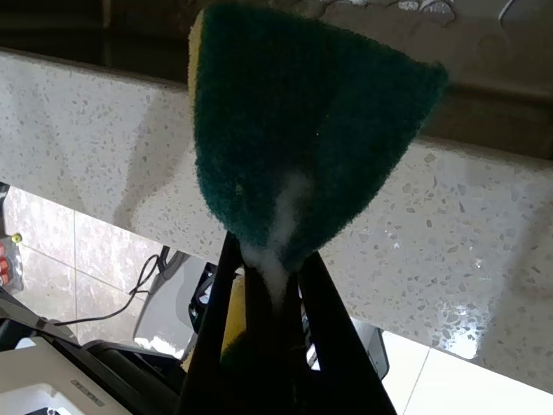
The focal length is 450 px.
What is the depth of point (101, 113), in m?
0.29
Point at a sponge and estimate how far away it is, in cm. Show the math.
Location: (314, 100)
Endpoints: (243, 255), (330, 26)
Size in the image = √((330 − 243)² + (255 − 26)²) = 245 px
Actual size ≈ 5.0 cm
Distance from the camera = focal length × actual size ÷ size in the image = 450 × 5.0 ÷ 245 = 9.2 cm
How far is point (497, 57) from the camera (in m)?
0.35
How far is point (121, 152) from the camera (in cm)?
29.2
